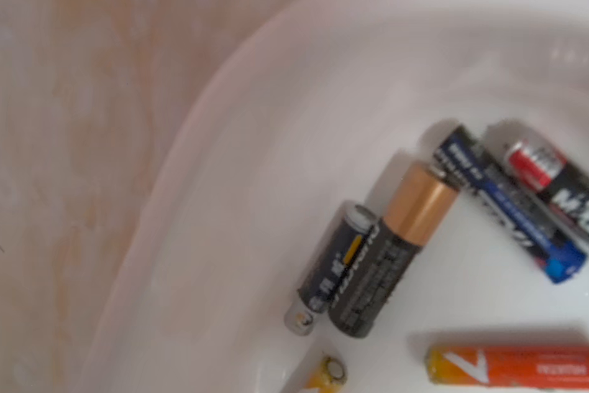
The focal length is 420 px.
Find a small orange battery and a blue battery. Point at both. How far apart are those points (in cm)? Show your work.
Small orange battery: pixel (568, 368), depth: about 10.1 cm
Blue battery: pixel (476, 171), depth: about 9.8 cm
Offset across the image: about 5.0 cm
Depth offset = 10.1 - 9.8 = 0.3 cm
Total distance = sqrt(offset across the image^2 + depth offset^2) = sqrt(5.0^2 + 0.3^2) = 5.0 cm
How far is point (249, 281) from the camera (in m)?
0.14
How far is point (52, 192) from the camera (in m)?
0.17
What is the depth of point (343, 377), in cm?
13.2
